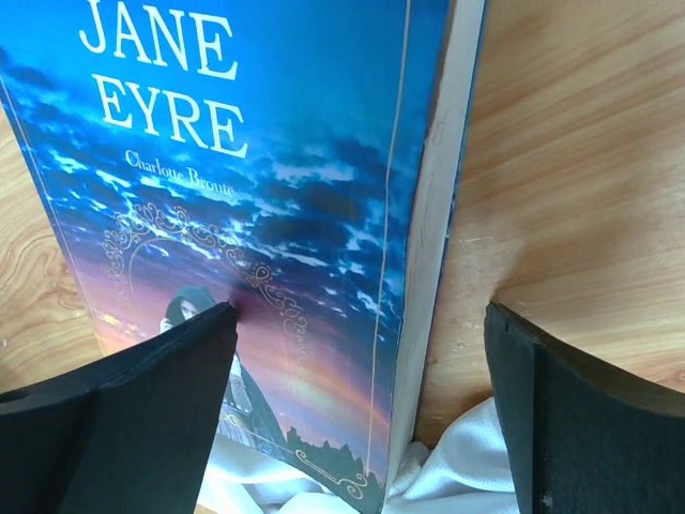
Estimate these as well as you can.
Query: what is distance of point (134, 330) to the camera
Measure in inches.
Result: The distance between the camera and point (134, 330) comes out to 7.5 inches.
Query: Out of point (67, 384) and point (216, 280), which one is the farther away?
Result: Of point (67, 384) and point (216, 280), the more distant from the viewpoint is point (216, 280).
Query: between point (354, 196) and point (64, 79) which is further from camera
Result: Between point (354, 196) and point (64, 79), the one lying at greater depth is point (64, 79).
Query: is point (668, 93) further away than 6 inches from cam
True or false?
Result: false
